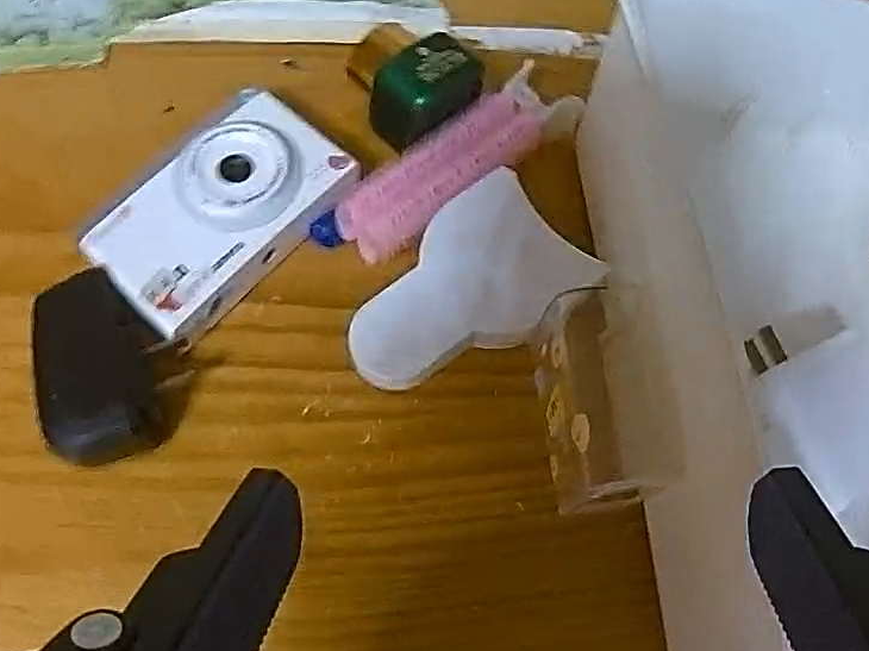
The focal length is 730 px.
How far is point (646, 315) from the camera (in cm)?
22.0
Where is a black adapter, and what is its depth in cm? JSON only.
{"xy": [87, 368], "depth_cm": 19.2}
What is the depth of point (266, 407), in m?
0.224
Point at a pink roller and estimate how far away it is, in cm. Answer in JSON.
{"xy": [444, 177], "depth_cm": 25.1}
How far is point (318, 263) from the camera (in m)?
0.250
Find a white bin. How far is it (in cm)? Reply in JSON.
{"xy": [641, 160], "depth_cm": 21.8}
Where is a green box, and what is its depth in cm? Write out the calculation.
Position in the image: (426, 88)
Edge pixels: (369, 103), (460, 42)
Size in pixels = √((460 − 369)² + (103 − 42)²) = 110 px
True size ≈ 4.0 cm
Depth = focal length × true size ÷ size in pixels = 730 × 4.0 ÷ 110 = 26.5 cm
